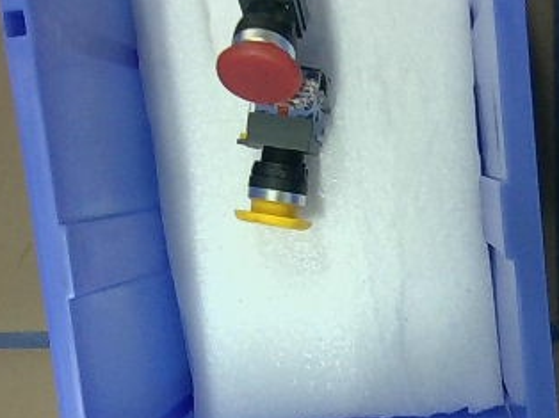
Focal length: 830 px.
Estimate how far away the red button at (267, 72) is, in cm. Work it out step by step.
Physical span ~ 3.7 cm
Edges: (218, 72), (299, 72)
Apparent span = 299 - 218 = 81 px
Distance = focal length * physical span / apparent span = 830 * 3.7 / 81 = 37.9 cm
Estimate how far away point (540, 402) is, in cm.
32.6
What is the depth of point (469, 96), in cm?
41.8
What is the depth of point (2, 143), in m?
0.475
